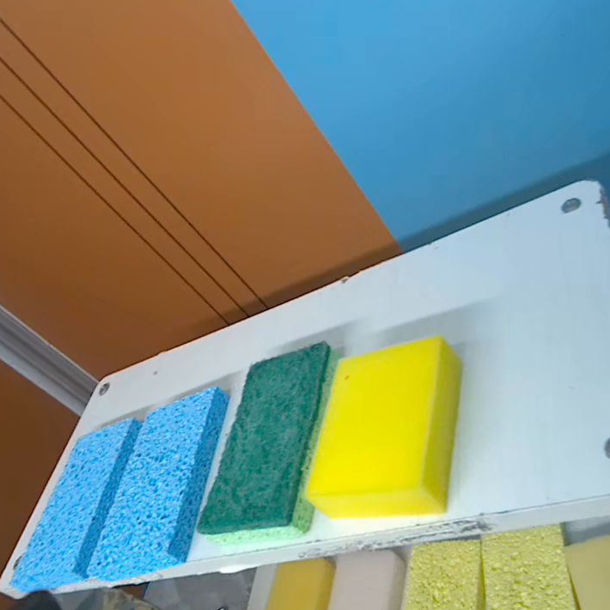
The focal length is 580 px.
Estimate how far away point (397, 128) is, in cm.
51.7
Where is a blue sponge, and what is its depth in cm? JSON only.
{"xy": [144, 543], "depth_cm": 36.7}
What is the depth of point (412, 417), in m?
0.290
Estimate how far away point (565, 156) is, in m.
0.500
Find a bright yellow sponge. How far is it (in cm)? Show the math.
Location: (391, 414)
Opposite edges: (374, 516), (393, 347)
Span in the image = √((393 − 374)² + (516 − 347)²) = 170 px
Actual span ≈ 8.6 cm
Depth = focal length × actual span / span in the image = 580 × 8.6 / 170 = 29.3 cm
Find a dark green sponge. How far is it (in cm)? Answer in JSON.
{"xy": [259, 510], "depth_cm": 32.0}
